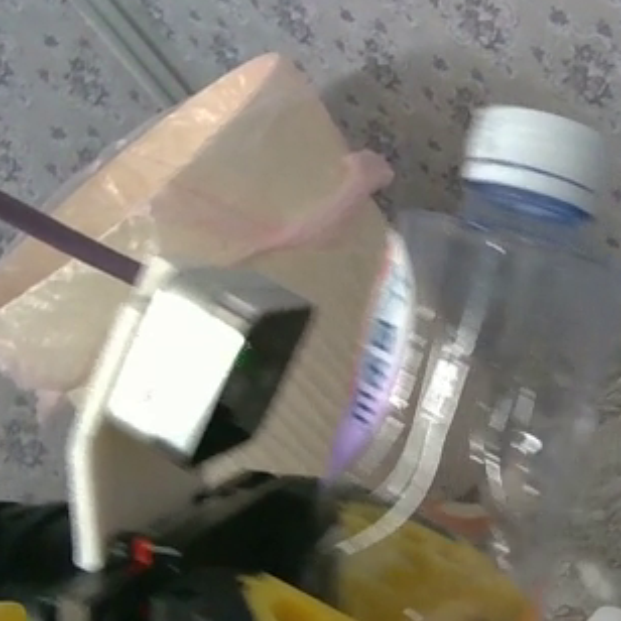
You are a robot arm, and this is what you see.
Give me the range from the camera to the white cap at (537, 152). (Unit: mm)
177mm
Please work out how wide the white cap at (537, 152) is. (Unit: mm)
18mm
